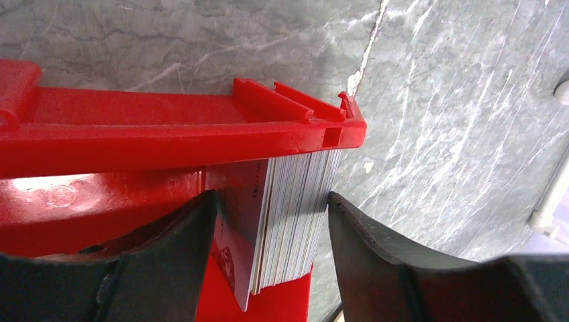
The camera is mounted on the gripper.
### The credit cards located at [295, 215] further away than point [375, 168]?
No

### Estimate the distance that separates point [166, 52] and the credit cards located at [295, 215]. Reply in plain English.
Straight-line distance, point [166, 52] to the credit cards located at [295, 215]: 95 mm.

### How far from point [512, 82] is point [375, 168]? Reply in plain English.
The distance separating point [375, 168] and point [512, 82] is roughly 209 mm.

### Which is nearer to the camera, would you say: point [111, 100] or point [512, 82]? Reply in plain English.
When point [111, 100] and point [512, 82] are compared by distance to the camera, the closer is point [111, 100].

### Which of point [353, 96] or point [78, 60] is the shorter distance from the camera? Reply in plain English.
In this photo, of point [353, 96] and point [78, 60], the one closer to the camera is point [78, 60].

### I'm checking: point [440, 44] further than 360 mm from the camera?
No

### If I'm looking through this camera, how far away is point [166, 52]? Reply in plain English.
The range from the camera to point [166, 52] is 131 mm.

